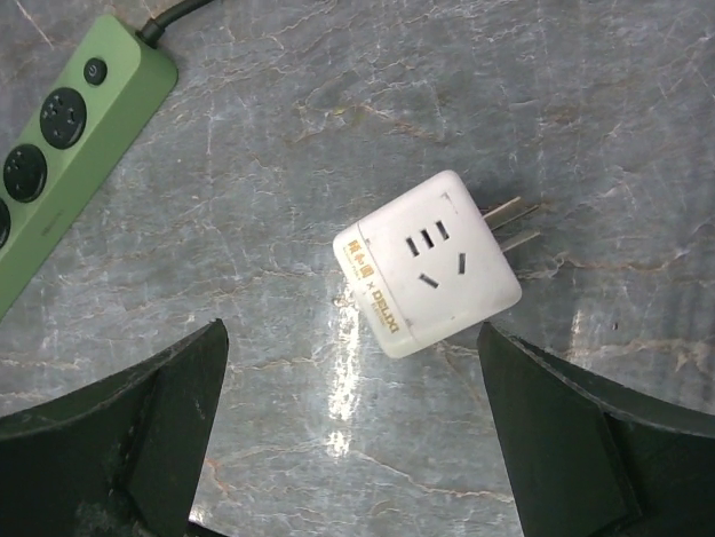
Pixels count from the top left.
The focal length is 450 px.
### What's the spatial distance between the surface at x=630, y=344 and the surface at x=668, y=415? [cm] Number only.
13.9

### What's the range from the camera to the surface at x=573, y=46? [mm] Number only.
203

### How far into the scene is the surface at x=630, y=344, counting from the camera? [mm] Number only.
195

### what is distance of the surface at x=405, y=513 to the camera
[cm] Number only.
22.8

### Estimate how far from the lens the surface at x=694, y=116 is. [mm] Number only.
188

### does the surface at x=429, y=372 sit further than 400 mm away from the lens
No.

